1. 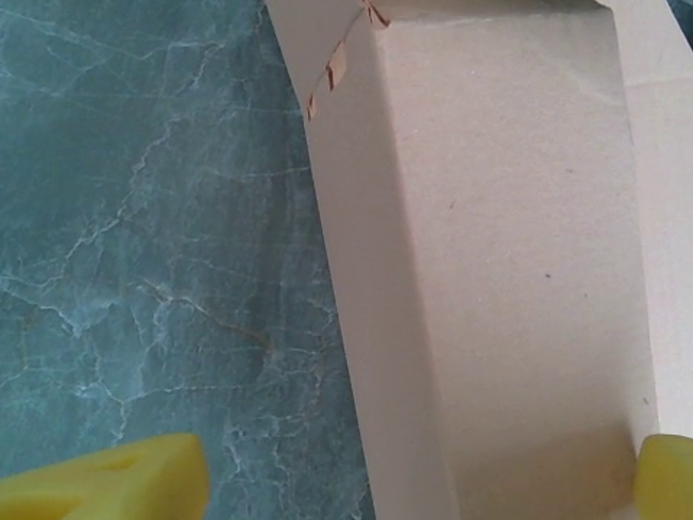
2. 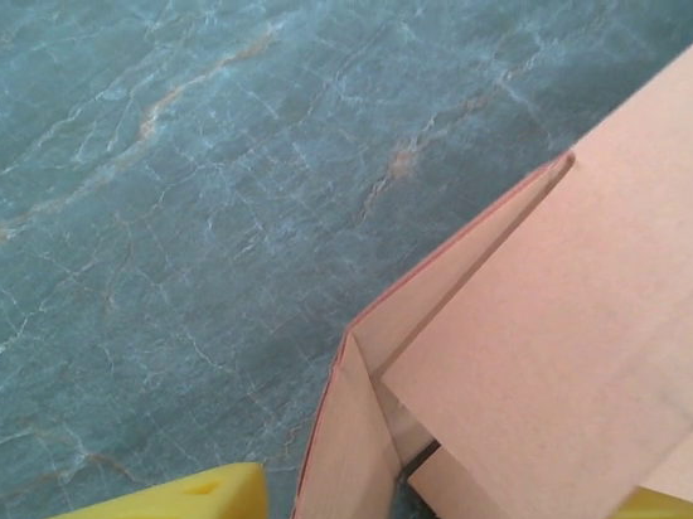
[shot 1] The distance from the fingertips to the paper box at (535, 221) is 4.3 centimeters.
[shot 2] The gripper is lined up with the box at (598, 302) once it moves 2.9 centimeters right and 4.1 centimeters up.
